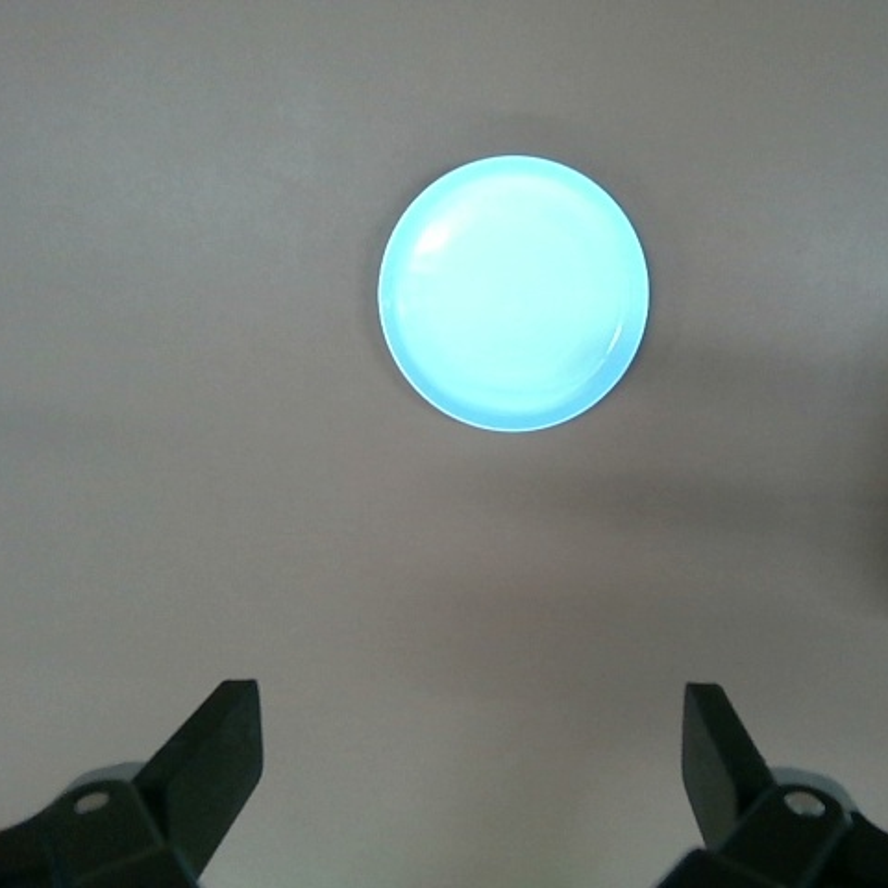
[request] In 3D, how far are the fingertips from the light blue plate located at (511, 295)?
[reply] 379 millimeters
